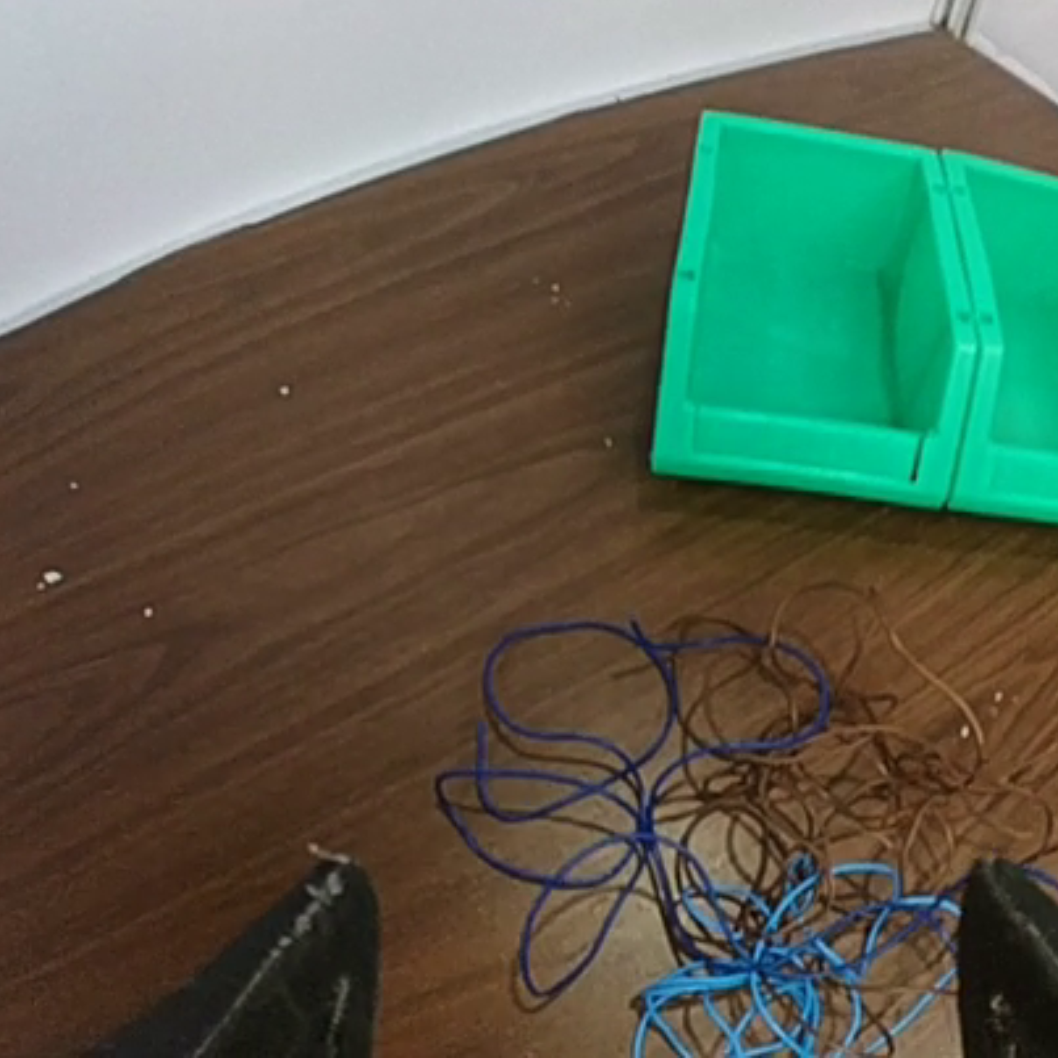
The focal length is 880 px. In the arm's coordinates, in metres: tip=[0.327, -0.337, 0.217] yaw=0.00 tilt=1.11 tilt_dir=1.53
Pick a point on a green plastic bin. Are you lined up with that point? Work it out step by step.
Green plastic bin: pixel (820, 337)
Spot straight below the gripper: (603, 1008)
Offset right in the image ~ 0.093 m
Offset up in the image ~ 0.299 m
Image right, in the arm's axes = (cos(yaw), sin(yaw)) = (cos(0.00), sin(0.00)) = (1.000, 0.000)
Image up, in the arm's axes = (-sin(yaw), cos(yaw)) = (0.000, 1.000)
Move = offset right * image right + offset up * image up = 0.093 * (1.000, 0.000) + 0.299 * (0.000, 1.000) = (0.093, 0.299) m
Target = tip + move = (0.327, -0.337) + (0.093, 0.299) = (0.420, -0.038) m
Length of the move = sqrt(0.093**2 + 0.299**2) = 0.313 m
Lined up (within 0.02 m)? 0.313 >= 0.02, so no
